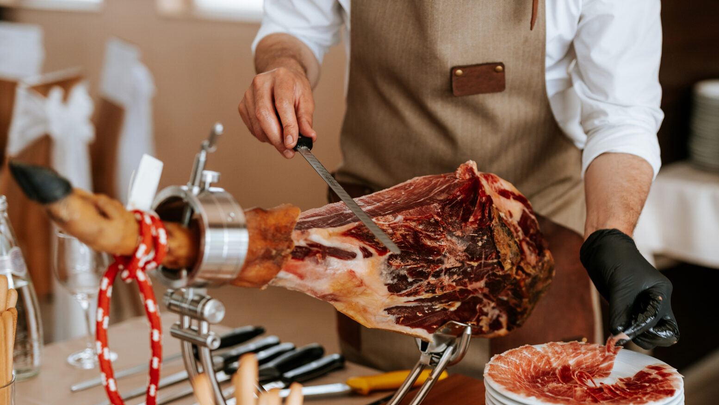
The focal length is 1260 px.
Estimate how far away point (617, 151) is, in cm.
172.5
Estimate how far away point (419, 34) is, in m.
1.796
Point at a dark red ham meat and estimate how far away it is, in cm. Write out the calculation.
Position in the image: (434, 260)
Edge pixels: (282, 268), (546, 252)
Apparent size = √((546 - 282)² + (268 - 252)²) = 264 px
True size ≈ 32.6 cm
Depth = focal length · true size / apparent size = 1260 · 32.6 / 264 = 155.6 cm
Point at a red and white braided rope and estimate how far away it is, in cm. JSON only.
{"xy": [128, 272], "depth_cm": 121.7}
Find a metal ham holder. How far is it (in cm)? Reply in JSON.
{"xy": [211, 310], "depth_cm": 125.2}
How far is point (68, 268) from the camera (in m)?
1.852
